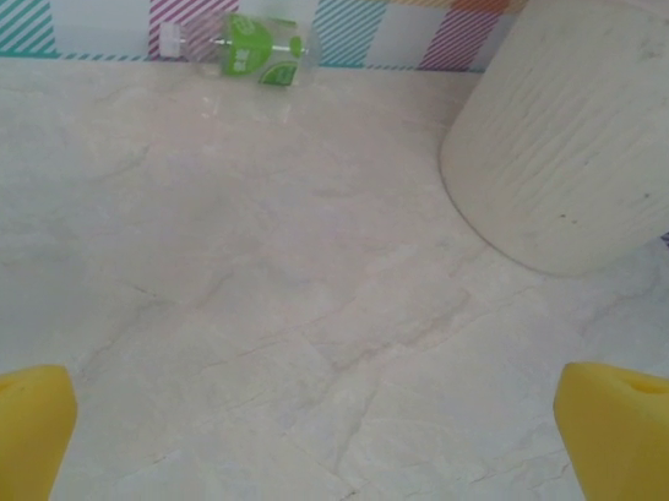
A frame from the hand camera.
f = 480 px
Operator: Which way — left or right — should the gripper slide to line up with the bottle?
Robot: left
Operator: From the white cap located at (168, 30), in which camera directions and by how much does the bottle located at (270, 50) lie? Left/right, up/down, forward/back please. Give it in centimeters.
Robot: 9.8 cm to the right; 1.7 cm down; 1.1 cm forward
